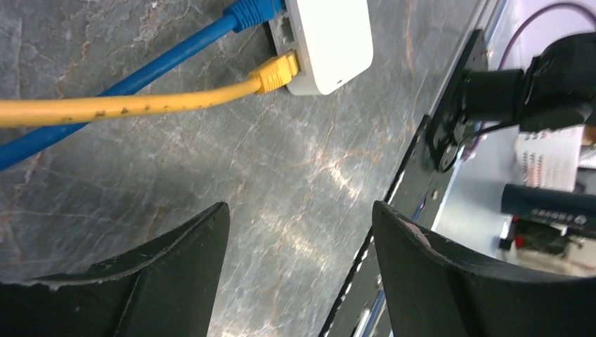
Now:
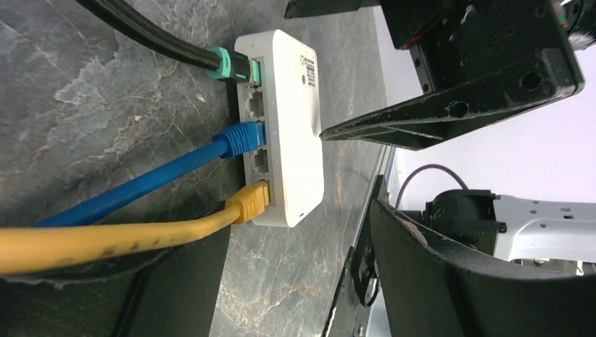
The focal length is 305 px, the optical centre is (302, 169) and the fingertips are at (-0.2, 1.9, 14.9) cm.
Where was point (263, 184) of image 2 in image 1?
[287, 54]
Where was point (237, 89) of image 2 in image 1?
out of view
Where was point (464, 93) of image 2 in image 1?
out of view
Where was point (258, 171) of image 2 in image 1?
[286, 41]
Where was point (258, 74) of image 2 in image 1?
out of view
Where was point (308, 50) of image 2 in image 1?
out of view
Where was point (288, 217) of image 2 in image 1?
[318, 85]
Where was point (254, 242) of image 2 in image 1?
[298, 111]
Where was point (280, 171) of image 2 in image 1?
[304, 38]
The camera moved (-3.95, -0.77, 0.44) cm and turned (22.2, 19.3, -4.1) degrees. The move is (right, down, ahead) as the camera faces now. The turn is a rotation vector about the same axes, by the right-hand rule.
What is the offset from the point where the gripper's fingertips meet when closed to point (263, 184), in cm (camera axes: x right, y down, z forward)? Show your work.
Match in image 1: (287, 54)
Lens distortion: small
Without the rotation = (287, 54) rotated by (-22.2, -19.3, 4.1) degrees = (186, 170)
Disparity in x = 186 − 263 = -77 px
Pixels from centre = 186 − 302 = -116 px
Depth = (focal length × move right − pixels from centre × move ahead) ÷ disparity = (305 × (-3.95) − (-116) × 0.44) ÷ (-77) = (-1204.75 − (-51.04)) ÷ (-77) = -1153.71 ÷ (-77) = 15.0 cm
Right of the camera = (x − centre x) × depth ÷ focal length = (263 − 302) × 15.0 ÷ 305 = -1.9 cm
Down from the camera = (y − centre y) × depth ÷ focal length = (184 − 169) × 15.0 ÷ 305 = 0.7 cm
Offset = (right, down, depth) − fingertips = (-1.9, 0.7, 15.0) − (-0.2, 1.9, 14.9) = (-1.7, -1.2, 0.1) cm
Is that point where the fingertips would close? maybe
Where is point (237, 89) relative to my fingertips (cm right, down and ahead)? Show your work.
Match in image 1: out of view, so can't triangulate
Depth ≈ 15.4 cm
Right of the camera = (x − centre x) × depth ÷ focal length = (237 − 302) × 15.4 ÷ 305 = -3.3 cm
Down from the camera = (y − centre y) × depth ÷ focal length = (89 − 169) × 15.4 ÷ 305 = -4.0 cm
Offset = (right, down, depth) − fingertips = (-3.3, -4.0, 15.4) − (-0.2, 1.9, 14.9) = (-3.1, -5.9, 0.5) cm
Is that point where the fingertips would close? no
